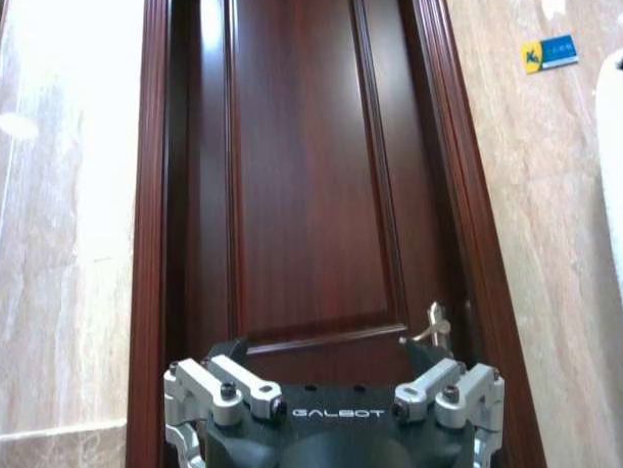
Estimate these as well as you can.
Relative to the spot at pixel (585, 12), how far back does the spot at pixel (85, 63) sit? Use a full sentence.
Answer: The depth offset of the spot at pixel (85, 63) relative to the spot at pixel (585, 12) is 174mm.
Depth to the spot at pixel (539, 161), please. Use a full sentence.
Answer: The z-distance from the camera to the spot at pixel (539, 161) is 760mm.
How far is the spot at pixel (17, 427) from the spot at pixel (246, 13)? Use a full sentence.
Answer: The distance of the spot at pixel (17, 427) from the spot at pixel (246, 13) is about 1044mm.
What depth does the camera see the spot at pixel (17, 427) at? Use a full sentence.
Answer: The depth at the spot at pixel (17, 427) is 768mm.
